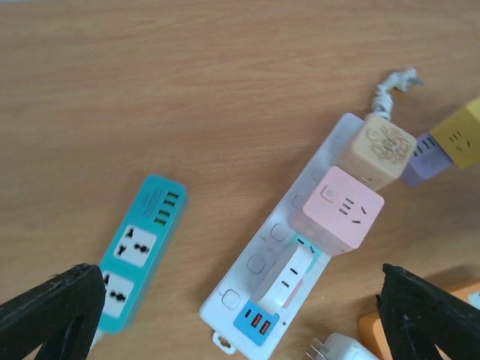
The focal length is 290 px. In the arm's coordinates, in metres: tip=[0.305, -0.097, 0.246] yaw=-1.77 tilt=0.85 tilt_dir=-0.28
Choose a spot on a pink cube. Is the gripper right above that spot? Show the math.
Pink cube: pixel (341, 208)
Going straight down, the gripper lands at: (220, 294)
Error right in the image ≈ 0.104 m
Error up in the image ≈ 0.072 m
Image right, in the arm's axes = (cos(yaw), sin(yaw)) = (cos(-1.77), sin(-1.77)) = (-0.198, -0.980)
Image up, in the arm's axes = (-sin(yaw), cos(yaw)) = (0.980, -0.198)
Move = error right × image right + error up × image up = 0.104 × (-0.198, -0.980) + 0.072 × (0.980, -0.198) = (0.050, -0.116) m
Target = tip + move = (0.305, -0.097) + (0.050, -0.116) = (0.355, -0.213) m
Distance to move = √(0.050² + (-0.116)²) = 0.126 m
Lined up (within 0.02 m)? 0.126 ≥ 0.02, so no
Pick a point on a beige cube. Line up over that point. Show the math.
Beige cube: pixel (384, 148)
Going straight down, the gripper lands at: (220, 294)
Error right in the image ≈ 0.155 m
Error up in the image ≈ 0.135 m
Image right, in the arm's axes = (cos(yaw), sin(yaw)) = (cos(-1.77), sin(-1.77)) = (-0.198, -0.980)
Image up, in the arm's axes = (-sin(yaw), cos(yaw)) = (0.980, -0.198)
Move = error right × image right + error up × image up = 0.155 × (-0.198, -0.980) + 0.135 × (0.980, -0.198) = (0.102, -0.179) m
Target = tip + move = (0.305, -0.097) + (0.102, -0.179) = (0.407, -0.276) m
Distance to move = √(0.102² + (-0.179)²) = 0.206 m
Lined up already (within 0.02 m)? 0.206 ≥ 0.02, so no
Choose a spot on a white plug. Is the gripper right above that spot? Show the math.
White plug: pixel (291, 271)
Going straight down, the gripper lands at: (220, 294)
Error right in the image ≈ 0.056 m
Error up in the image ≈ 0.017 m
Image right, in the arm's axes = (cos(yaw), sin(yaw)) = (cos(-1.77), sin(-1.77)) = (-0.198, -0.980)
Image up, in the arm's axes = (-sin(yaw), cos(yaw)) = (0.980, -0.198)
Move = error right × image right + error up × image up = 0.056 × (-0.198, -0.980) + 0.017 × (0.980, -0.198) = (0.006, -0.058) m
Target = tip + move = (0.305, -0.097) + (0.006, -0.058) = (0.311, -0.155) m
Distance to move = √(0.006² + (-0.058)²) = 0.058 m
Lined up (within 0.02 m)? 0.058 ≥ 0.02, so no
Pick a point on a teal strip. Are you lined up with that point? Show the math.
Teal strip: pixel (139, 251)
Going straight down, the gripper lands at: (220, 294)
Error right in the image ≈ -0.083 m
Error up in the image ≈ 0.038 m
Image right, in the arm's axes = (cos(yaw), sin(yaw)) = (cos(-1.77), sin(-1.77)) = (-0.198, -0.980)
Image up, in the arm's axes = (-sin(yaw), cos(yaw)) = (0.980, -0.198)
Move = error right × image right + error up × image up = -0.083 × (-0.198, -0.980) + 0.038 × (0.980, -0.198) = (0.054, 0.074) m
Target = tip + move = (0.305, -0.097) + (0.054, 0.074) = (0.359, -0.023) m
Distance to move = √(0.054² + 0.074²) = 0.092 m
Lined up (within 0.02 m)? 0.092 ≥ 0.02, so no
